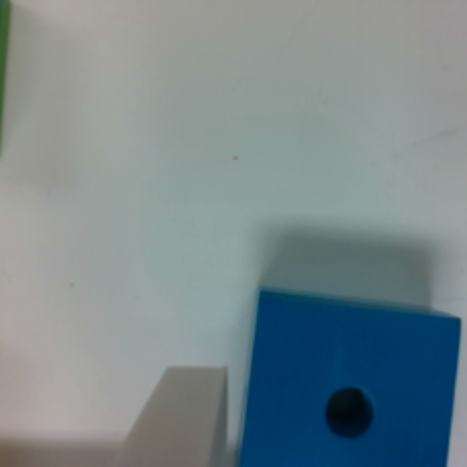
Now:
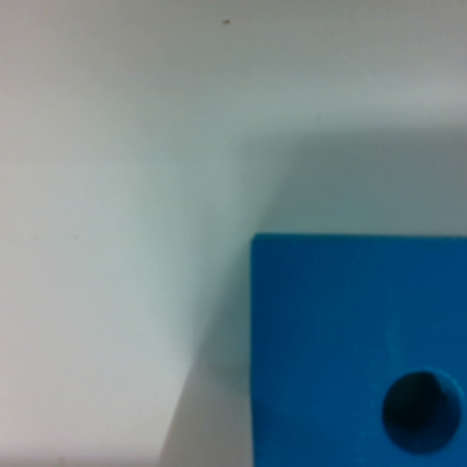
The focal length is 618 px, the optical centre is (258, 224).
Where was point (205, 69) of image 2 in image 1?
[223, 187]
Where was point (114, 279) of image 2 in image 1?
[160, 321]
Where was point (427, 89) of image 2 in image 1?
[367, 203]
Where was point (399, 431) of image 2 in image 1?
[336, 424]
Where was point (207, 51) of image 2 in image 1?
[225, 175]
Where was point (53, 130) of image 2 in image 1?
[126, 224]
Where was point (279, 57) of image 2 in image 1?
[272, 180]
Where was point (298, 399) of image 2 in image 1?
[273, 401]
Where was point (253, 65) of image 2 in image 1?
[254, 185]
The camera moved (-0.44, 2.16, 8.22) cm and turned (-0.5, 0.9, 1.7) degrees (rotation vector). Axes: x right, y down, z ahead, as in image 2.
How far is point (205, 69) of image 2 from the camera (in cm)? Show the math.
Same point in image 1: (223, 187)
Lens distortion: small
Without the rotation = (223, 187) rotated by (0.5, -0.9, -1.7) degrees = (212, 183)
Disparity in y = 183 - 69 = 114 px
Pixels from centre = 183 - 224 = -41 px
Depth = (focal length · move down - pixels from centre · move ahead) / disparity = (618 · 2.16 - (-41) · 8.22) / 114 = (1334.88 - (-337.02)) / 114 = 1671.9 / 114 = 14.7 cm
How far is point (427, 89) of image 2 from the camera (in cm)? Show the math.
Same point in image 1: (367, 203)
Lens distortion: small
Without the rotation = (367, 203) rotated by (0.5, -0.9, -1.7) degrees = (356, 195)
Disparity in y = 195 - 89 = 106 px
Pixels from centre = 195 - 224 = -29 px
Depth = (focal length · move down - pixels from centre · move ahead) / disparity = (618 · 2.16 - (-29) · 8.22) / 106 = (1334.88 - (-238.38)) / 106 = 1573.26 / 106 = 14.8 cm
